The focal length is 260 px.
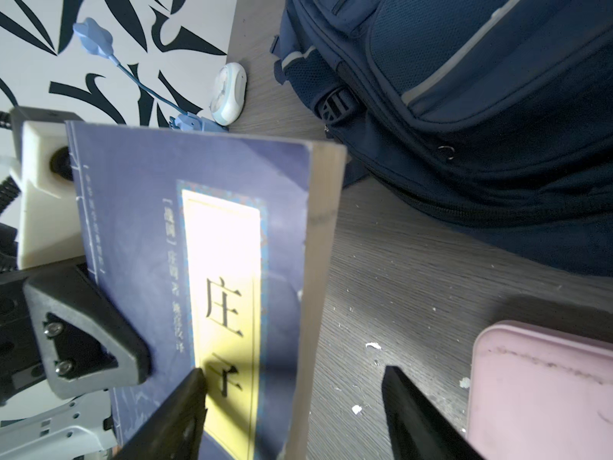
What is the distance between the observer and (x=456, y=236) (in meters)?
0.200

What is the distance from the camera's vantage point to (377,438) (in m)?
0.226

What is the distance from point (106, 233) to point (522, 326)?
21.5 cm

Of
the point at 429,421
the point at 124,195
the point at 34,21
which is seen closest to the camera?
the point at 429,421

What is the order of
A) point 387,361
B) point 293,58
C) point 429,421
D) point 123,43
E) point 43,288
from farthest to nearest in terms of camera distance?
1. point 123,43
2. point 293,58
3. point 387,361
4. point 43,288
5. point 429,421

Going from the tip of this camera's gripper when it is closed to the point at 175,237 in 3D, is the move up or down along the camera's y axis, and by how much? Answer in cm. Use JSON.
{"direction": "up", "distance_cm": 4.9}

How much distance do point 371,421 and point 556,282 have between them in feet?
0.577

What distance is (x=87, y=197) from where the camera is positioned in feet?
0.350

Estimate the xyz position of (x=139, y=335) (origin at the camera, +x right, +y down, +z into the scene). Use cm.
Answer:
(-7.0, 4.1, 10.6)

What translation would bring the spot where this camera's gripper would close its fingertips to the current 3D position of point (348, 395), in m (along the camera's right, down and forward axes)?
(0.045, 0.101, 0.158)

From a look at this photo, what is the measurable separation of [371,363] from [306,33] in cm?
32.0

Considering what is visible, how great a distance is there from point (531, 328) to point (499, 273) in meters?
0.039

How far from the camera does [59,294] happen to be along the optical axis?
0.369 ft

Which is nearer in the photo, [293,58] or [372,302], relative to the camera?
[372,302]

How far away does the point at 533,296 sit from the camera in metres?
0.164

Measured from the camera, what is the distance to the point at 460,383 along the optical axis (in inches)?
7.33

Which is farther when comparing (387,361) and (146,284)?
(387,361)

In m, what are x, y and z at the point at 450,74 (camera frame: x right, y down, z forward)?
(0.089, -0.090, 0.162)

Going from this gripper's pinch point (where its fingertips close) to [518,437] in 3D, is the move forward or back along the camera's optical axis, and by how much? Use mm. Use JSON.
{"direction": "forward", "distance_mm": 47}

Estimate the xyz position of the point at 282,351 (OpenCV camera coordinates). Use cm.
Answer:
(-0.7, 3.0, 6.8)

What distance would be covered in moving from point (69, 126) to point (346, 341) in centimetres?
25.6

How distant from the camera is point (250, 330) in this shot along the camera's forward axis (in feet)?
0.239

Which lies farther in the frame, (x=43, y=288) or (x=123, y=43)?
(x=123, y=43)

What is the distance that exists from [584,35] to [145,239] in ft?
0.657

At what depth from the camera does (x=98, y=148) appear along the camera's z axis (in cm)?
9.6

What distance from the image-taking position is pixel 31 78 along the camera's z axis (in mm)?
444

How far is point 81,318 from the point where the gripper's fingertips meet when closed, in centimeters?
9.5
